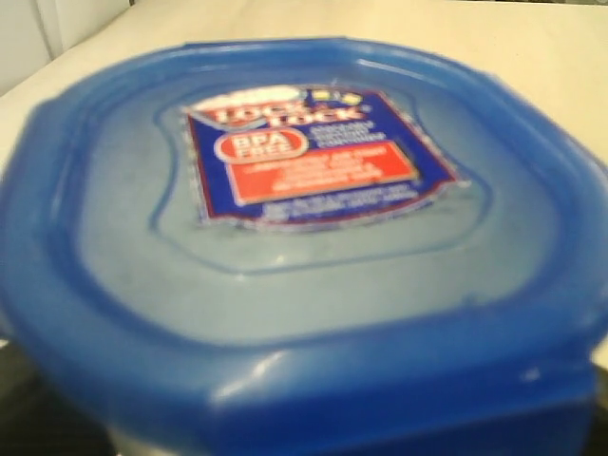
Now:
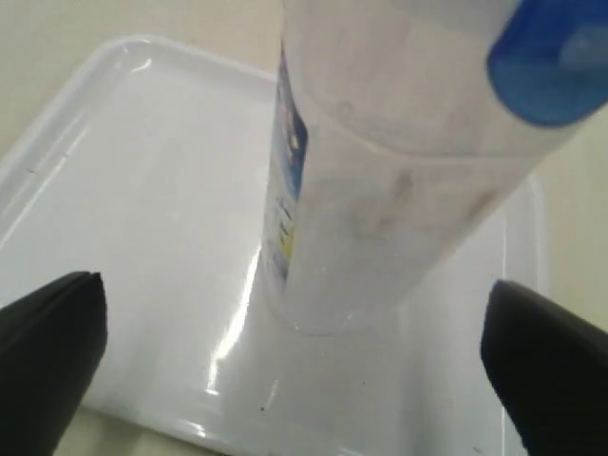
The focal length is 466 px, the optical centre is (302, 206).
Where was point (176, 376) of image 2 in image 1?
out of view
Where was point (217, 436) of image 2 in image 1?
out of view
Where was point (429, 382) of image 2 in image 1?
out of view
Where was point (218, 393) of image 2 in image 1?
out of view
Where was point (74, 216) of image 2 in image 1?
out of view
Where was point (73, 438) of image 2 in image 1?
out of view
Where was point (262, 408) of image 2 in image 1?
out of view
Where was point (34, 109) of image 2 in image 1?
out of view
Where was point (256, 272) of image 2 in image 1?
out of view
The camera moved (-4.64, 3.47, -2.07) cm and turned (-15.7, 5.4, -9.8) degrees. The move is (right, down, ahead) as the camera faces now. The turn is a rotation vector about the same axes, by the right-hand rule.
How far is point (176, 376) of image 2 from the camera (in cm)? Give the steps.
Same point in image 1: out of view, so can't triangulate
Depth ≈ 18.9 cm
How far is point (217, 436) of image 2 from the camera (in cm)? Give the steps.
Same point in image 1: out of view, so can't triangulate
Depth ≈ 17.9 cm
